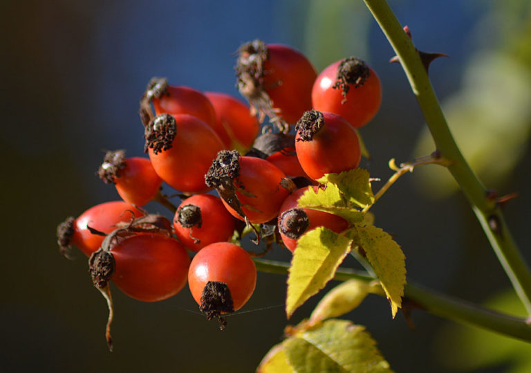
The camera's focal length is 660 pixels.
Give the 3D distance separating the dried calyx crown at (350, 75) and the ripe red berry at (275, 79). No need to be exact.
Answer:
2 cm.
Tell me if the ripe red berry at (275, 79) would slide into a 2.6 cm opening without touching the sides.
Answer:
Yes.
